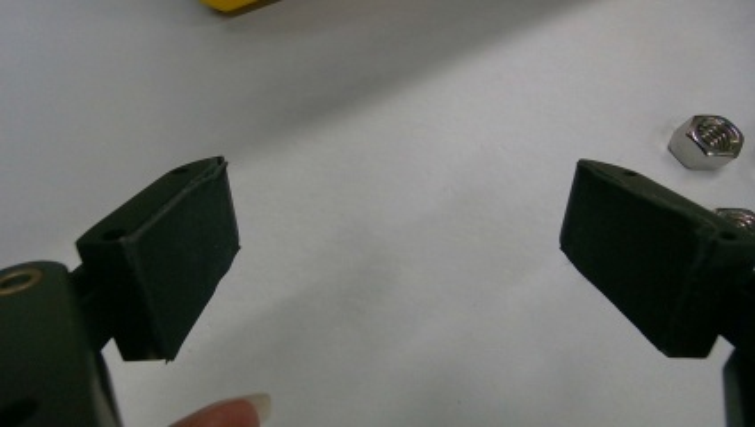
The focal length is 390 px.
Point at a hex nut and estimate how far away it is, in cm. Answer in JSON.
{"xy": [706, 143], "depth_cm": 15.9}
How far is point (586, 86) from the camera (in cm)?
18.6
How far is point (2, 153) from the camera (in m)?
0.165
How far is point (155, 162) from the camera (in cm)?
16.5
